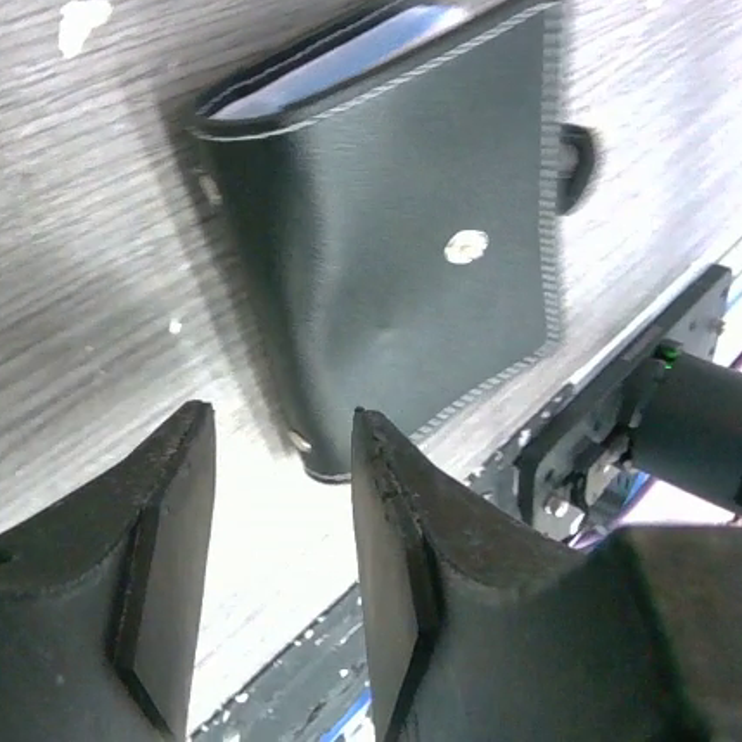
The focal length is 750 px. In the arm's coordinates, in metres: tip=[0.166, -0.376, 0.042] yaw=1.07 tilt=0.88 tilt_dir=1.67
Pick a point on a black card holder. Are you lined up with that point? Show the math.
Black card holder: pixel (396, 184)
Going straight down, the gripper lands at: (189, 373)
Offset right in the picture ≈ 0.029 m
Offset up in the picture ≈ 0.043 m
Picture right, in the arm's axes = (cos(yaw), sin(yaw)) = (cos(1.07), sin(1.07)) = (0.480, 0.877)
Picture up, in the arm's axes = (-sin(yaw), cos(yaw)) = (-0.877, 0.480)
Move = offset right * picture right + offset up * picture up = 0.029 * (0.480, 0.877) + 0.043 * (-0.877, 0.480) = (-0.024, 0.046) m
Target = tip + move = (0.166, -0.376) + (-0.024, 0.046) = (0.142, -0.330) m
Distance to move = sqrt((-0.024)^2 + 0.046^2) = 0.052 m
Lined up (within 0.02 m)? 0.052 >= 0.02, so no
